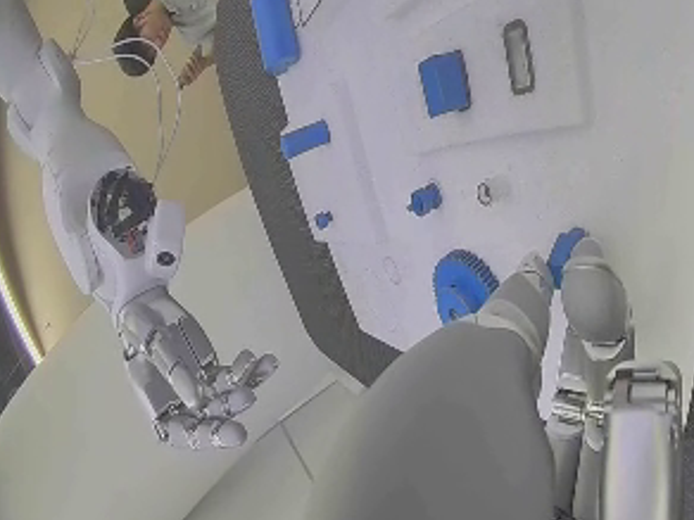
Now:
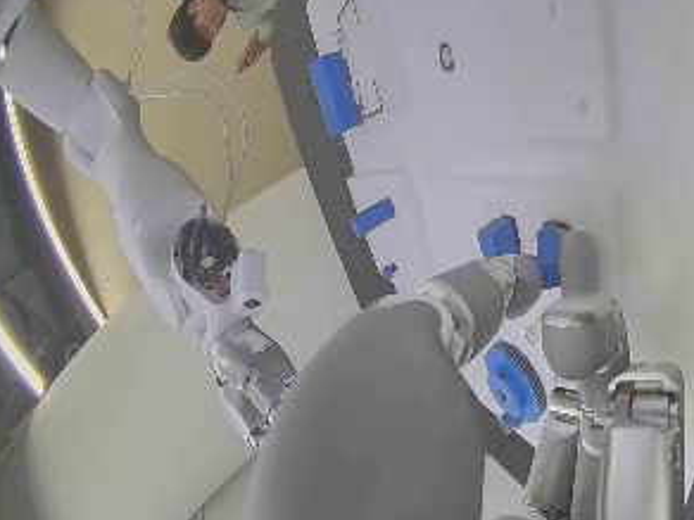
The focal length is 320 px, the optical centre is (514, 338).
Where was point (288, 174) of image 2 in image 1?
[231, 195]
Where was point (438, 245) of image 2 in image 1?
[376, 157]
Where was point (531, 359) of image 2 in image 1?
[485, 258]
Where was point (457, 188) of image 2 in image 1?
[397, 63]
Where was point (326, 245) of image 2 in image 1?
[270, 268]
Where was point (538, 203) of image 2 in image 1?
[487, 18]
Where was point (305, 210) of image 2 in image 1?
[247, 231]
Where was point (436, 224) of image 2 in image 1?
[374, 128]
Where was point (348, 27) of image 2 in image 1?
out of view
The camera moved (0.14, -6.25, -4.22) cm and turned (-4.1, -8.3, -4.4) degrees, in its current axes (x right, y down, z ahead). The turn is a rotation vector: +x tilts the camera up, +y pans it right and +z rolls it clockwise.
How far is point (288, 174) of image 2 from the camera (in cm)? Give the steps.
Same point in image 1: (231, 195)
Lens distortion: too large to triangulate
Depth by eye ≈ 114.1 cm
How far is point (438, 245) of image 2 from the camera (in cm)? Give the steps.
Same point in image 1: (376, 157)
Lens distortion: too large to triangulate
Depth by eye ≈ 24.3 cm
